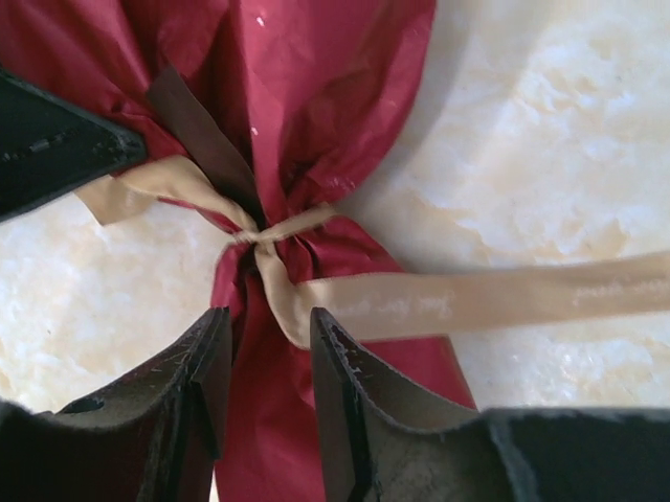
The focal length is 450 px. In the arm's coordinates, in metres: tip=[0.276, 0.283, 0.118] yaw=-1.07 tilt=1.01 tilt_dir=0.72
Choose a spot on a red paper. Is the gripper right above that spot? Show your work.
Red paper: at (299, 70)
Spot straight below the gripper: (333, 311)
Offset right in the picture ≈ 0.010 m (measured in the arm's xy plane; from this camera angle, the point appears left of the landing spot)
Offset up in the picture ≈ 0.087 m
Picture right, in the arm's axes = (cos(yaw), sin(yaw)) = (cos(-1.07), sin(-1.07)) = (0.480, -0.877)
Picture up, in the arm's axes = (-sin(yaw), cos(yaw)) = (0.877, 0.480)
Move = offset right × picture right + offset up × picture up = 0.010 × (0.480, -0.877) + 0.087 × (0.877, 0.480) = (0.081, 0.033) m
Target = tip + move = (0.276, 0.283) + (0.081, 0.033) = (0.357, 0.316) m
Length of the move = √(0.081² + 0.033²) = 0.087 m
Lined up (within 0.02 m)? 0.087 ≥ 0.02, so no
